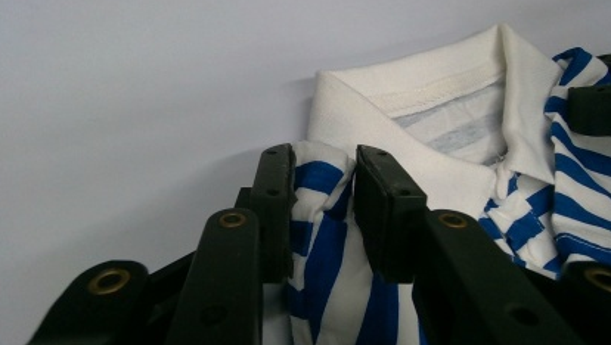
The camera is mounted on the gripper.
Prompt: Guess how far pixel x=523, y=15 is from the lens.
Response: Pixel x=523, y=15 sits about 7.5 inches away.

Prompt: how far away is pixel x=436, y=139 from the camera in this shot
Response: Roughly 5.3 inches.

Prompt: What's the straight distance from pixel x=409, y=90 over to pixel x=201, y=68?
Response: approx 3.4 inches

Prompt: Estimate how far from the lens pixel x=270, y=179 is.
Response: 3.1 inches from the camera.

